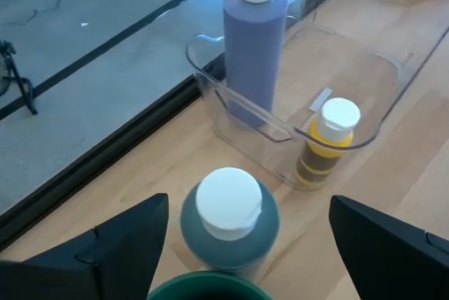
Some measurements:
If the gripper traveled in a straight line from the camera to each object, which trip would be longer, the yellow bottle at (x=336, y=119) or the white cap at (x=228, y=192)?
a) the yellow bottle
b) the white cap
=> a) the yellow bottle
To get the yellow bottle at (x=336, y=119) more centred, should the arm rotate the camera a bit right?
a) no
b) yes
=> b) yes
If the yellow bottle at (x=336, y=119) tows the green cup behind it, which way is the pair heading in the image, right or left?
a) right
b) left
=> a) right
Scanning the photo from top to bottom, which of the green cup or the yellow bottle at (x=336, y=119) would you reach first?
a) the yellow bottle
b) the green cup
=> a) the yellow bottle
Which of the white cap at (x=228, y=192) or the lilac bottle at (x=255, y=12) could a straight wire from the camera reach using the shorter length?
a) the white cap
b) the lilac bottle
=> a) the white cap
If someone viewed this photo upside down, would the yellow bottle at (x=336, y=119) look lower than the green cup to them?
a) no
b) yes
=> b) yes
